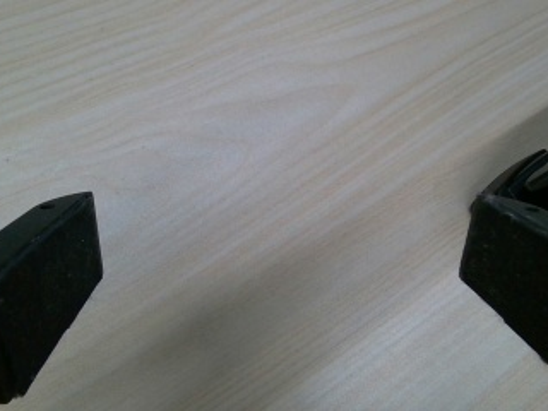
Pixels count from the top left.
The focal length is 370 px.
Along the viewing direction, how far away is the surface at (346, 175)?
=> Approximately 16.1 cm.
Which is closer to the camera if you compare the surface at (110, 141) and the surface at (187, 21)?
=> The surface at (110, 141).
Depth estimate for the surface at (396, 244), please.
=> Approximately 15.4 cm.
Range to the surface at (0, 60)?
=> Approximately 15.1 cm.
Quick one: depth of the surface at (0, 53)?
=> Approximately 15.2 cm.
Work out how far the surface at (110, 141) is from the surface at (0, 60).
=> Approximately 6.1 cm.
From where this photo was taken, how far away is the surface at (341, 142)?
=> Approximately 16.5 cm.
